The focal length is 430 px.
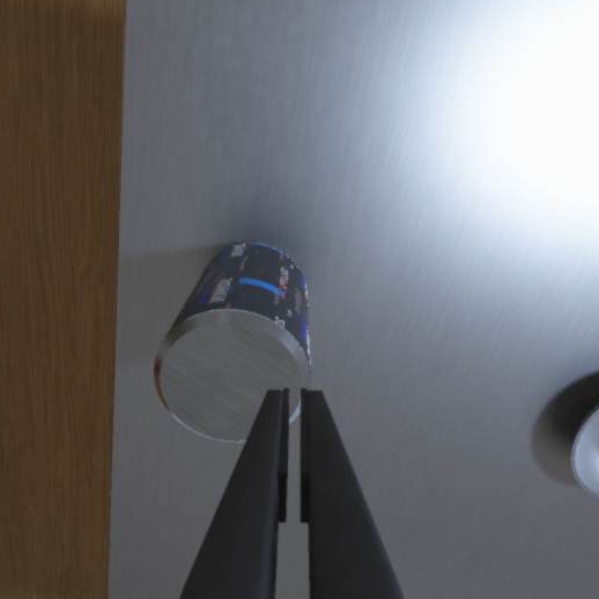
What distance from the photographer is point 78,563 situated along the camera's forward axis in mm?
1382

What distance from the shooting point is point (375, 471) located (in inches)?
14.51

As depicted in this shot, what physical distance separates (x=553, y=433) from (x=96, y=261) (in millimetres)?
926

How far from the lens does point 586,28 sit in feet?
0.778

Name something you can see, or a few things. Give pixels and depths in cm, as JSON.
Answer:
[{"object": "can", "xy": [236, 342], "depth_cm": 19.2}]

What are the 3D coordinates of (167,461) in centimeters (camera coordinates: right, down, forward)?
(-11.1, 13.6, 36.5)

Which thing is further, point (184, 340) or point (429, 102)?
point (429, 102)

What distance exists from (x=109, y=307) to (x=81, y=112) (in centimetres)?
42.2

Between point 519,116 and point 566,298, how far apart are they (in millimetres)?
131

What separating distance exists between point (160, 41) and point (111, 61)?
70.2 cm

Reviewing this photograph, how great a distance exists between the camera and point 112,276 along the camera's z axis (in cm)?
98.5

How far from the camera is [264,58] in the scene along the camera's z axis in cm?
24.3

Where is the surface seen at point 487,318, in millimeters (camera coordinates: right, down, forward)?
(134, 13, 310)

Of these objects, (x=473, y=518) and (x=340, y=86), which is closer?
(x=340, y=86)

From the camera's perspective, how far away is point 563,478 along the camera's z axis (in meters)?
0.372

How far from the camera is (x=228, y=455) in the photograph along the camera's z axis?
0.361 meters

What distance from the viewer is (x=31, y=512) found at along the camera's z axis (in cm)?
129.1
